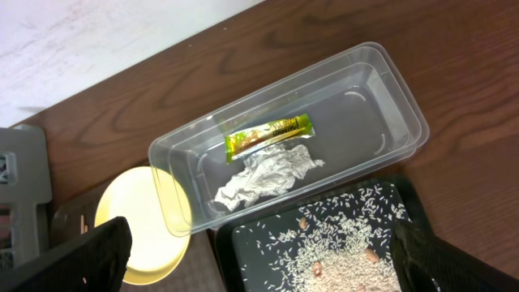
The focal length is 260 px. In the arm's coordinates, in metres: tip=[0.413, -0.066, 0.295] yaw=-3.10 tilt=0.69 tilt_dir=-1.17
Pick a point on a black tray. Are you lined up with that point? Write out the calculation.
Black tray: pixel (397, 186)
Spot straight below the gripper: (315, 211)
Offset right in the image ≈ 0.110 m
Offset up in the image ≈ 0.035 m
Image right, in the arm's axes = (cos(yaw), sin(yaw)) = (cos(-3.10), sin(-3.10)) = (-0.999, -0.042)
Image up, in the arm's axes = (-sin(yaw), cos(yaw)) = (0.042, -0.999)
Move = offset right × image right + offset up × image up = 0.110 × (-0.999, -0.042) + 0.035 × (0.042, -0.999) = (-0.108, -0.040) m
Target = tip + move = (0.413, -0.066) + (-0.108, -0.040) = (0.305, -0.106) m
Length of the move = √((-0.108)² + (-0.040)²) = 0.115 m
Lined up (within 0.02 m)? 0.115 ≥ 0.02, so no
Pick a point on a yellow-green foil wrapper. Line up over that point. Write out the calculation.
Yellow-green foil wrapper: pixel (251, 139)
Spot straight below the gripper: (315, 211)
Offset right in the image ≈ -0.090 m
Offset up in the image ≈ 0.106 m
Image right, in the arm's axes = (cos(yaw), sin(yaw)) = (cos(-3.10), sin(-3.10)) = (-0.999, -0.042)
Image up, in the arm's axes = (-sin(yaw), cos(yaw)) = (0.042, -0.999)
Move = offset right × image right + offset up × image up = -0.090 × (-0.999, -0.042) + 0.106 × (0.042, -0.999) = (0.094, -0.102) m
Target = tip + move = (0.413, -0.066) + (0.094, -0.102) = (0.507, -0.168) m
Length of the move = √(0.094² + (-0.102)²) = 0.139 m
Lined up before moving (within 0.02 m)? 0.139 ≥ 0.02, so no
